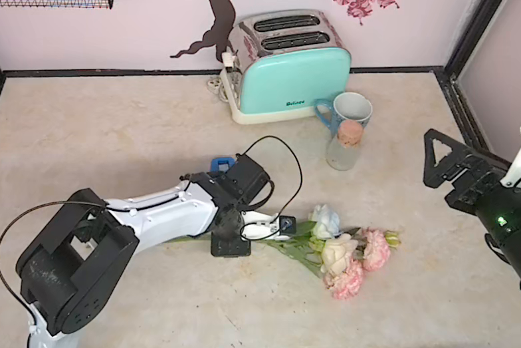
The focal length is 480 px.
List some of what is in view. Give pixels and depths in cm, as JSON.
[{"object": "blue floral mug", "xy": [348, 104], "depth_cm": 104.8}, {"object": "mint green toaster", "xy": [278, 64], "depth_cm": 100.6}, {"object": "glass jar pink lid", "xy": [341, 154], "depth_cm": 103.6}]
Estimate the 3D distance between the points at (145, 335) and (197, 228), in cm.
30.5
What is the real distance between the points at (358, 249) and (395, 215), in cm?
15.7
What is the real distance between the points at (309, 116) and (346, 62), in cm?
15.1
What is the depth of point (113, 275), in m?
0.511
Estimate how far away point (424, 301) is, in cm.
87.1
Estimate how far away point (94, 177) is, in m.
1.056
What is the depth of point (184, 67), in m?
1.266
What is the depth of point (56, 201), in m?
0.512
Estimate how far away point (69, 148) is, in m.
1.092
